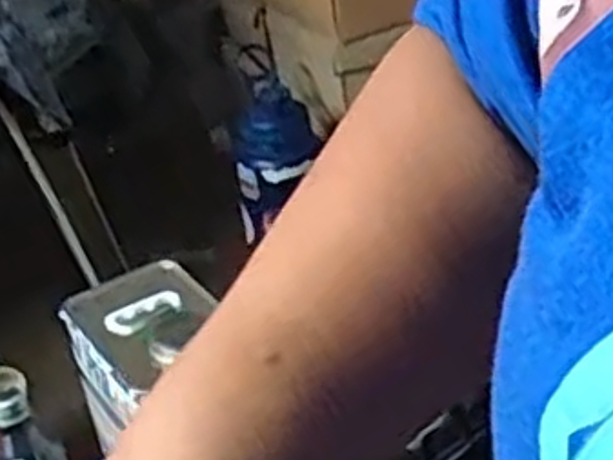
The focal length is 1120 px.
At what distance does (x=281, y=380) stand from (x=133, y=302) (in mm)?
652

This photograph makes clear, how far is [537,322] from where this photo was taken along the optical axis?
0.193 meters

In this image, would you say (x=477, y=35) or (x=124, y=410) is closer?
(x=477, y=35)

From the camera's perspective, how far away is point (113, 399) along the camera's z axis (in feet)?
2.873

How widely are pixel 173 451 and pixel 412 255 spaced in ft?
0.287

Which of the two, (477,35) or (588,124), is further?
(477,35)

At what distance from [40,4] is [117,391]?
890 millimetres

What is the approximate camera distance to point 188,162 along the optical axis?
5.727 ft

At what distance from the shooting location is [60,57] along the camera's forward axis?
1501mm

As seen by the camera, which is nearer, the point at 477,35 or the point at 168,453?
the point at 168,453

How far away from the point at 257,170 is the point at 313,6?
231mm

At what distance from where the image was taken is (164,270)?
95.7cm

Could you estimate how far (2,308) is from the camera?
4.939ft

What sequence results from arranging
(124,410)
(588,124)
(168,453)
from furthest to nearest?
(124,410)
(168,453)
(588,124)

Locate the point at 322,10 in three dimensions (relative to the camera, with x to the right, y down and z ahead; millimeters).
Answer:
(18, -235, 1203)

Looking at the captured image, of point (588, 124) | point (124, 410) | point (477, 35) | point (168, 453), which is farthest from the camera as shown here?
point (124, 410)

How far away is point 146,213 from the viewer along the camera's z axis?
174.1 cm

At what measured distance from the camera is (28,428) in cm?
91.8

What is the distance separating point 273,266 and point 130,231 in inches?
57.26

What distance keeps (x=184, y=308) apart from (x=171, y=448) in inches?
25.27

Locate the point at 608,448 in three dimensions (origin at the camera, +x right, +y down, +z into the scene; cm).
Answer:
(4.5, 3.2, 16.4)

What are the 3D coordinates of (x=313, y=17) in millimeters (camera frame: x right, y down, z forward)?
(8, -230, 1216)

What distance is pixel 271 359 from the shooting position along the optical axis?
0.945ft
